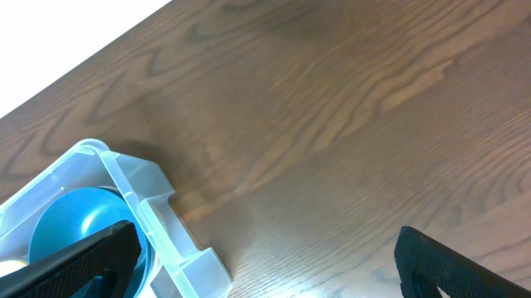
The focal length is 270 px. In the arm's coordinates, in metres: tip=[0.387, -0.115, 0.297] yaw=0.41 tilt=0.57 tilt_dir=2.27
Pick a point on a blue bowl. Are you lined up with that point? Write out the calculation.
Blue bowl: pixel (75, 223)
Where the gripper would land: (300, 196)
Gap right in the picture ~ -0.325 m
Gap up in the picture ~ -0.044 m
Picture right, in the arm's axes = (cos(yaw), sin(yaw)) = (cos(0.41), sin(0.41)) = (0.917, 0.399)
Picture up, in the arm's axes = (-sin(yaw), cos(yaw)) = (-0.399, 0.917)
Move = gap right * picture right + gap up * picture up = -0.325 * (0.917, 0.399) + (-0.044) * (-0.399, 0.917) = (-0.280, -0.170) m
Goal = tip + move = (0.387, -0.115) + (-0.280, -0.170) = (0.107, -0.285) m
Distance to move = sqrt((-0.280)**2 + (-0.170)**2) = 0.328 m
Lined up (within 0.02 m)? 0.328 >= 0.02, so no
